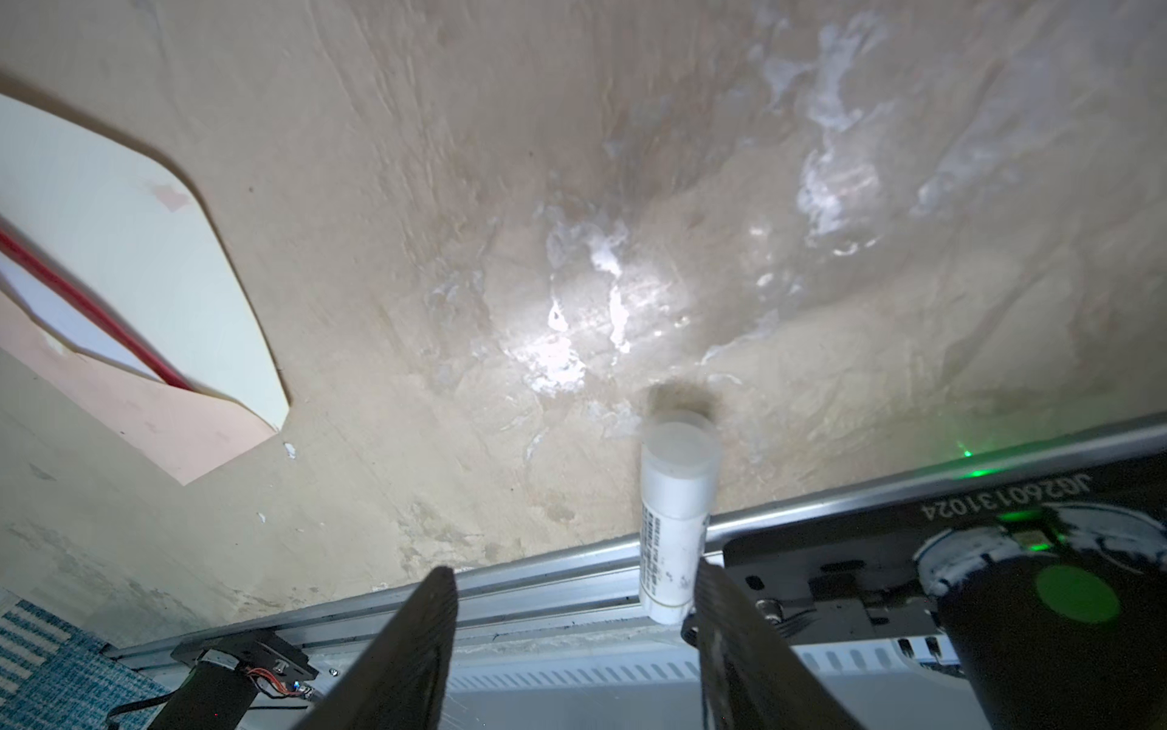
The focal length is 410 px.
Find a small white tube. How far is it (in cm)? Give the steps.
Position in the image: (682, 447)
Endpoints: (642, 516), (708, 519)
Size in the image = √((708 − 642)² + (519 − 516)²) = 66 px
Physical size ≈ 2.2 cm
Depth = focal length × physical size ÷ size in the image = 410 × 2.2 ÷ 66 = 13.7 cm
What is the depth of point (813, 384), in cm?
12.9
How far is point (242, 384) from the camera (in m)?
0.178
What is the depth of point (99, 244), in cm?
15.0
